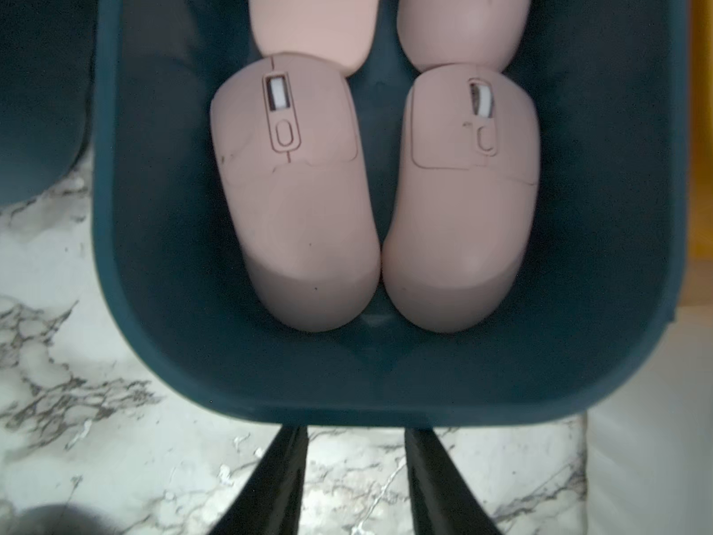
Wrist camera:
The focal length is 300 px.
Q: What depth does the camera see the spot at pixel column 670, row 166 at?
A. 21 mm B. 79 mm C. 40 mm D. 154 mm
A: B
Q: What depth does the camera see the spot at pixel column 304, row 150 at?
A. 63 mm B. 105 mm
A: B
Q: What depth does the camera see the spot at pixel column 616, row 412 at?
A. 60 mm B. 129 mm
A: B
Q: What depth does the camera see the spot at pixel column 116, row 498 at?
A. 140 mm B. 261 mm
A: A
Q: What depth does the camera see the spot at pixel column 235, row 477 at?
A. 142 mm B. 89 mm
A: A
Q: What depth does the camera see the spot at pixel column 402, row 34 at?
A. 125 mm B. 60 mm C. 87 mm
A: A
